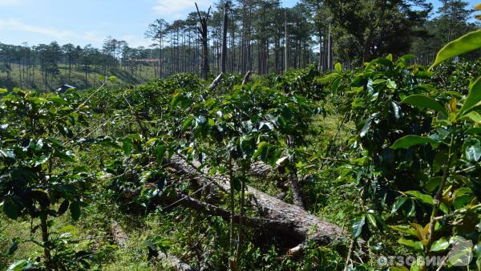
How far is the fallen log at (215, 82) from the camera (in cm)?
638.7
